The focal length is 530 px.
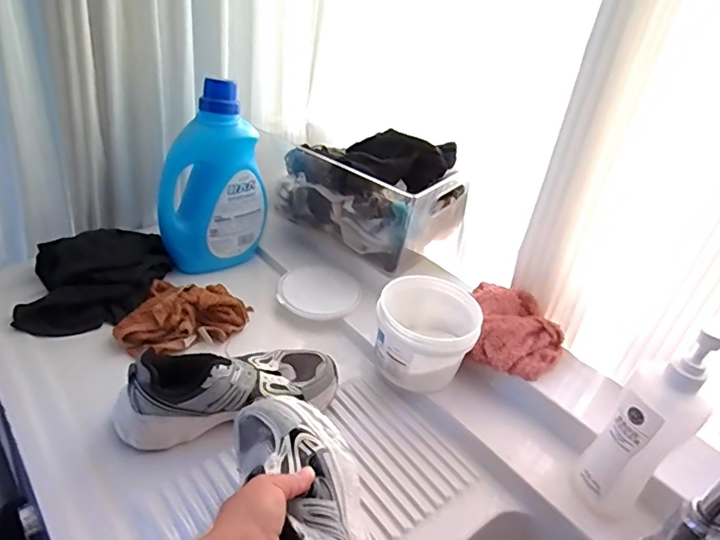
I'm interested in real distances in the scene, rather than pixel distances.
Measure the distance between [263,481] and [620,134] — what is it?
49.5 centimetres

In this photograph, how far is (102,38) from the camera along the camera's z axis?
0.656m

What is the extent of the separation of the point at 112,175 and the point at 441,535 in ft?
2.129

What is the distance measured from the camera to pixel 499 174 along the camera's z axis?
3.536 feet

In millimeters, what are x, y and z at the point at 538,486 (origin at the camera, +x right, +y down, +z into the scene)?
(199, 245, 616)

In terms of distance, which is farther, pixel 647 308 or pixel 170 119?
pixel 170 119

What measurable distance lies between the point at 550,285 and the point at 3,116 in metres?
0.726

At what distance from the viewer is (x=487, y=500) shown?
0.582 meters

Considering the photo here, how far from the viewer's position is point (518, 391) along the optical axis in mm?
666

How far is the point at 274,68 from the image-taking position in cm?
89.3

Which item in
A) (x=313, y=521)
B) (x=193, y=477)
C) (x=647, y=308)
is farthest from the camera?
(x=647, y=308)

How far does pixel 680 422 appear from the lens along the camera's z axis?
0.498m

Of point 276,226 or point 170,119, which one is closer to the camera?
point 170,119

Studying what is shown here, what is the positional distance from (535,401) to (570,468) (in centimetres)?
8.2

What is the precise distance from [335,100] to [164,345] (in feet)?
1.743

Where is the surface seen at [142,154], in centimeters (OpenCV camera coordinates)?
(-32.9, -17.4, 77.6)

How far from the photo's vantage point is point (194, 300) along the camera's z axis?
69.0cm

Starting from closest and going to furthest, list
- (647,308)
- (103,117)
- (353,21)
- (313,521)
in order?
1. (313,521)
2. (647,308)
3. (103,117)
4. (353,21)

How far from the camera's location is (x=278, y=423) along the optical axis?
1.560ft

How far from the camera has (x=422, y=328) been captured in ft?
2.381

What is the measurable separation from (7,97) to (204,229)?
0.968 feet

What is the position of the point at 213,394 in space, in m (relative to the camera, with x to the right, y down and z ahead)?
(-0.154, 0.130, 0.535)

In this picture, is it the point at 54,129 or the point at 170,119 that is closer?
the point at 54,129
